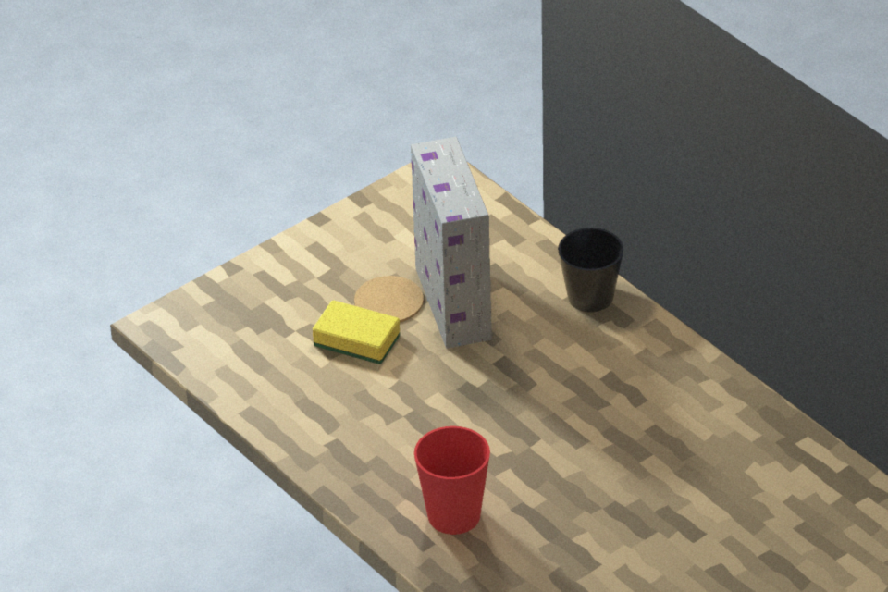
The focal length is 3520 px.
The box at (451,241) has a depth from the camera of four hundred twenty centimetres.
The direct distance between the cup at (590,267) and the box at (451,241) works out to twenty-five centimetres.
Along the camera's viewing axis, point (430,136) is five hundred seventy-two centimetres out.
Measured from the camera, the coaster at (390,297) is four hundred thirty-eight centimetres away.
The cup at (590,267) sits four hundred thirty-eight centimetres from the camera.
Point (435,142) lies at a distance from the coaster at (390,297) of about twenty-two centimetres.
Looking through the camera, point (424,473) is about four hundred one centimetres away.
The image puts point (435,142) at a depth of four hundred twenty-nine centimetres.
